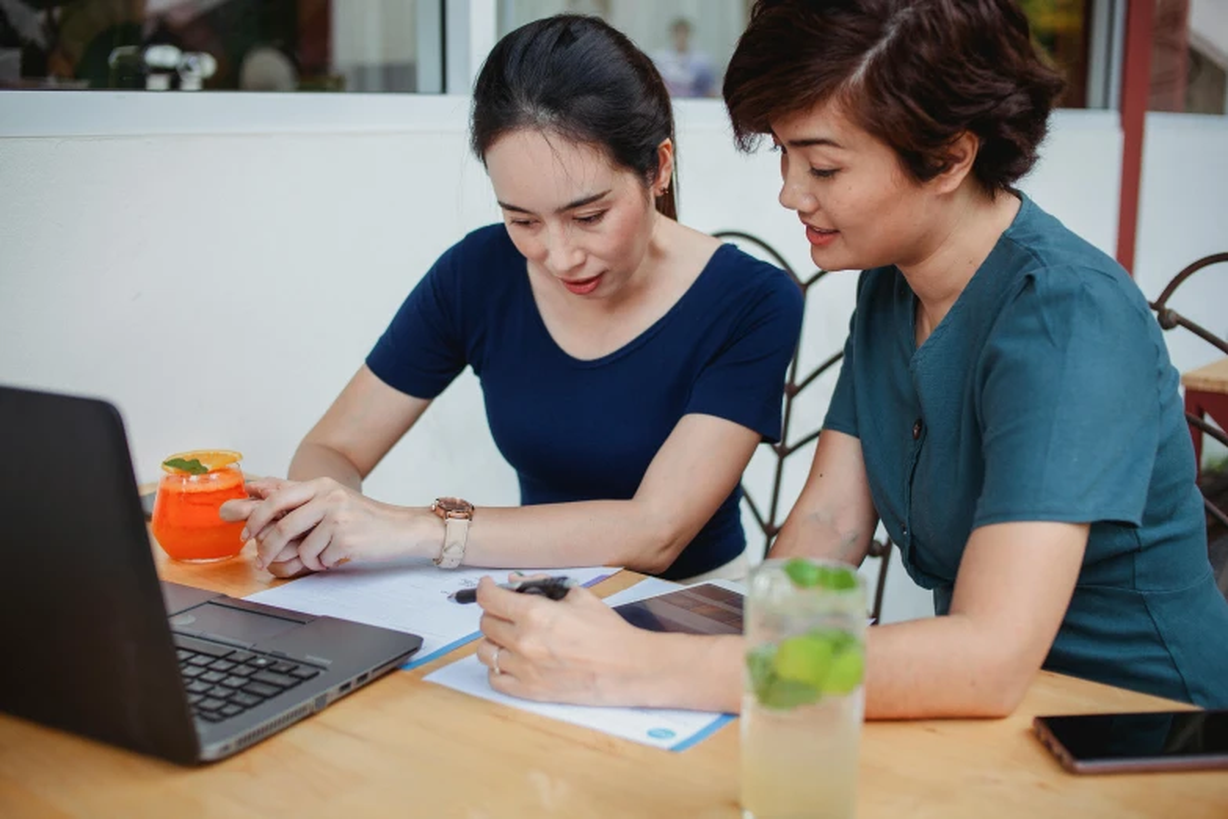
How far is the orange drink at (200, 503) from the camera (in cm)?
135.0
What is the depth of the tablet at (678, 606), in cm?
116.0
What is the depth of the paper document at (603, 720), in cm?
94.5
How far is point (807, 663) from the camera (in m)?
0.76
